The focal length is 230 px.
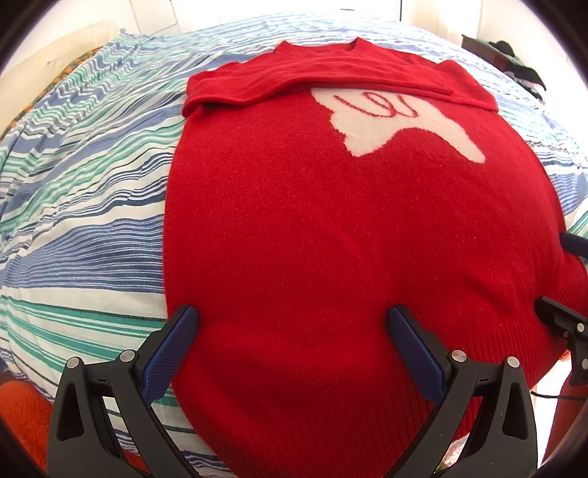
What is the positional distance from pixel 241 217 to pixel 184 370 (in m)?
0.08

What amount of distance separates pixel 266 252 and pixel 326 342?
4.5cm

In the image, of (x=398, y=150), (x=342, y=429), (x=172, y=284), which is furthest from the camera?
(x=398, y=150)

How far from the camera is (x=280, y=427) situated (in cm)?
7.0

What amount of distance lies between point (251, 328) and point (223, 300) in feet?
0.06

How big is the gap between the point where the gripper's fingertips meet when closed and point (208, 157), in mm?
104

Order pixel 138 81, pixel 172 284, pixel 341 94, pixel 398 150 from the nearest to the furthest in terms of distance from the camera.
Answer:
pixel 172 284, pixel 398 150, pixel 341 94, pixel 138 81

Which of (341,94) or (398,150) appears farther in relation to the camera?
(341,94)

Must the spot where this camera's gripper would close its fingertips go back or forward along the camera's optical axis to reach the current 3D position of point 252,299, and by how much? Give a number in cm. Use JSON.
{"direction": "back", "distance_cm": 4.1}

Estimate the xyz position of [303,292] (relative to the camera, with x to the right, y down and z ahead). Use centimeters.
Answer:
(0.5, 2.0, 8.7)

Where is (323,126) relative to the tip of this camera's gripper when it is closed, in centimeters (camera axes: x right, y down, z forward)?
(2.2, -11.3, 0.8)

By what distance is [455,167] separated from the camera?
110mm

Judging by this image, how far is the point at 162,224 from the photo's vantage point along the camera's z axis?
11.9cm

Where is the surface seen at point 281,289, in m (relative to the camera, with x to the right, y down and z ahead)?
(-0.004, 0.019, 0.089)

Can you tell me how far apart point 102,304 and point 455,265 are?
18.7 centimetres

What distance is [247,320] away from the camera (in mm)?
89

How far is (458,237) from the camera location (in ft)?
0.29

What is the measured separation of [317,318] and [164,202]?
0.376 ft

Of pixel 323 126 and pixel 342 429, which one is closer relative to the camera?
pixel 342 429

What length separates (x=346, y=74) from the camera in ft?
0.58

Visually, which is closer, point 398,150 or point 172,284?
point 172,284

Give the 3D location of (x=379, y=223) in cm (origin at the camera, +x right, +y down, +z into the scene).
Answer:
(4.0, -0.8, 9.7)

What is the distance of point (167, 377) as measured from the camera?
66 millimetres

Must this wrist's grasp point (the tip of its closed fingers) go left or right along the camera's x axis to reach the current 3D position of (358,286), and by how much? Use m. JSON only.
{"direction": "right", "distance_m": 0.027}

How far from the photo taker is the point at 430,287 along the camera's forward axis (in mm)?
82

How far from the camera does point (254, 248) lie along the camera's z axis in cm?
9.7

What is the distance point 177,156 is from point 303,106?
0.11m
